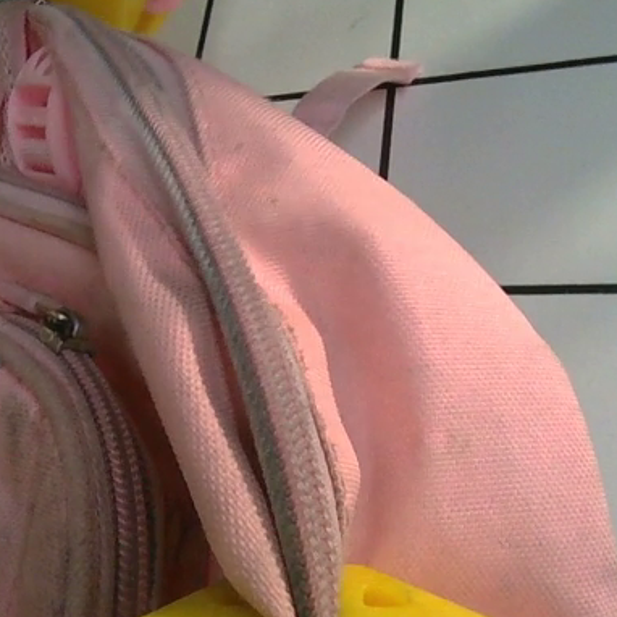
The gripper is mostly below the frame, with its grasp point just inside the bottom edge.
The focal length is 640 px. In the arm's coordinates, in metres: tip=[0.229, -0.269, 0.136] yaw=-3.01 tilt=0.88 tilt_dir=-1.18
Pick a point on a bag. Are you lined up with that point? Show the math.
Bag: at (151, 351)
Where the gripper would land, going straight down: (298, 602)
Gap right in the picture ≈ -0.012 m
Gap up in the picture ≈ 0.031 m
Picture right, in the arm's axes = (cos(yaw), sin(yaw)) = (cos(-3.01), sin(-3.01)) = (-0.991, -0.131)
Picture up, in the arm's axes = (-sin(yaw), cos(yaw)) = (0.131, -0.991)
Move = gap right * picture right + gap up * picture up = -0.012 * (-0.991, -0.131) + 0.031 * (0.131, -0.991) = (0.016, -0.029) m
Target = tip + move = (0.229, -0.269) + (0.016, -0.029) = (0.245, -0.298) m
Length of the move = sqrt(0.016^2 + (-0.029)^2) = 0.033 m
Lined up (within 0.02 m)? 0.033 >= 0.02, so no
